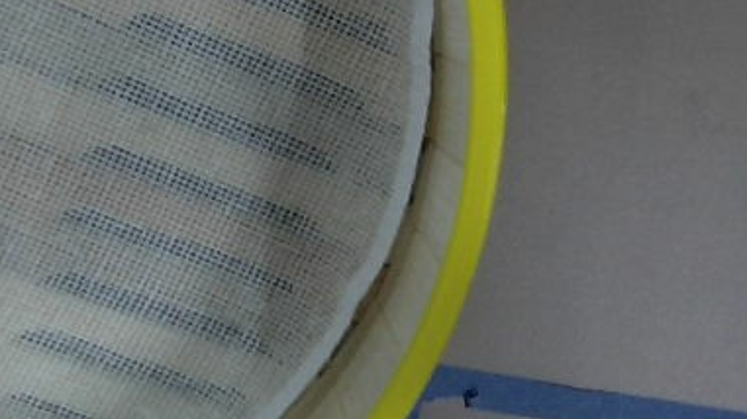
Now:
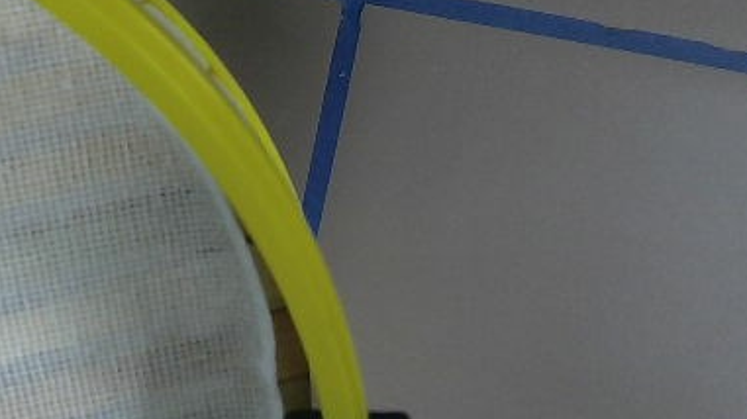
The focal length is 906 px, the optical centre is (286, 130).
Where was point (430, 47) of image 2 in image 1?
out of view
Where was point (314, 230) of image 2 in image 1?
out of view
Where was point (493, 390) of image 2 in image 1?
out of view
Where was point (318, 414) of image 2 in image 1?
on the gripper
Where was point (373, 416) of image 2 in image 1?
on the gripper
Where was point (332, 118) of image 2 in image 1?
out of view
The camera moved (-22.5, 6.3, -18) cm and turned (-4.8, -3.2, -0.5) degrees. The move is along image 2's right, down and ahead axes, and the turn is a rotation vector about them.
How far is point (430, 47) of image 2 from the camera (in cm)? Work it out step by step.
Match in image 1: out of view, so can't triangulate
Depth ≈ 40.0 cm
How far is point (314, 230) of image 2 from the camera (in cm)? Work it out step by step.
Match in image 1: out of view, so can't triangulate
Depth ≈ 42.0 cm
